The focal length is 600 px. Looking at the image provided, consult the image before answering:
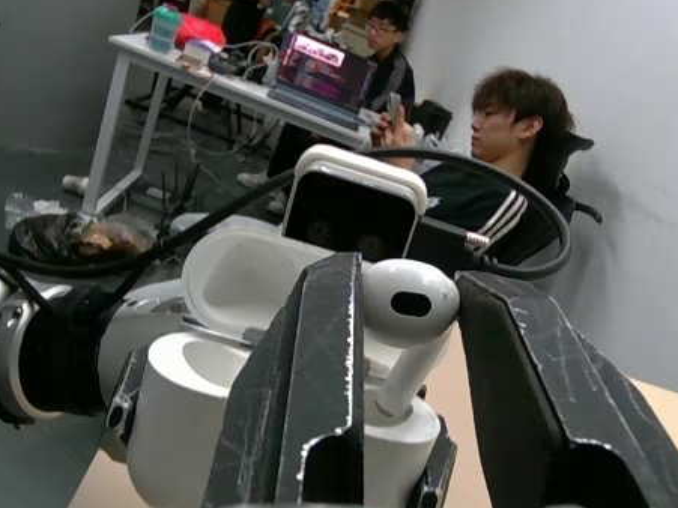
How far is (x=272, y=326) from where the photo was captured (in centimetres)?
7.6

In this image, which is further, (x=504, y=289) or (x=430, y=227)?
(x=430, y=227)

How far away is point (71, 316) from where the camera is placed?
295 millimetres

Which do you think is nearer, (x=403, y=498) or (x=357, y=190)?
(x=403, y=498)

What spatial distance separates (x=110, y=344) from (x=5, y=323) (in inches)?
2.49

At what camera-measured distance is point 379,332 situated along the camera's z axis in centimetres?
10.0

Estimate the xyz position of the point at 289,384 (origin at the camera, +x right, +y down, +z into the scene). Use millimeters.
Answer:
(-5, 14, 64)

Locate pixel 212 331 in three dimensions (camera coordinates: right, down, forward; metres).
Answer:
(-0.035, 0.022, 0.169)

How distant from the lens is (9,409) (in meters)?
0.302

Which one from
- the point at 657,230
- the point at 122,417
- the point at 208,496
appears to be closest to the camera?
the point at 208,496

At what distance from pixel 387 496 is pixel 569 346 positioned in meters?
0.095

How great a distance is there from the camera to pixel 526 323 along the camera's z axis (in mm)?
73

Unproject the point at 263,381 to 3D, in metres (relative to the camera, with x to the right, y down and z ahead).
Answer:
(-0.008, 0.014, 0.066)

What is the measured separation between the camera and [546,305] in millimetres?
76

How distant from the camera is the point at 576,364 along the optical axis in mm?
66

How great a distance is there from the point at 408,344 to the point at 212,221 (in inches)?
6.58

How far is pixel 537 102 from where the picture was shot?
4.032 feet

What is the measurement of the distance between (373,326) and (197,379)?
0.178 ft

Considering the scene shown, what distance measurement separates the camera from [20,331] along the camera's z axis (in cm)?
29.7

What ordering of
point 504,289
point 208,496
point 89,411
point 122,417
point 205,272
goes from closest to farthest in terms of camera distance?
point 208,496, point 504,289, point 122,417, point 205,272, point 89,411

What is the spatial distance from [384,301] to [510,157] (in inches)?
49.39

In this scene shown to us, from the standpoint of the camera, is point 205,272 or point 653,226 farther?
point 653,226

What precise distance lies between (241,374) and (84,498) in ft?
1.004
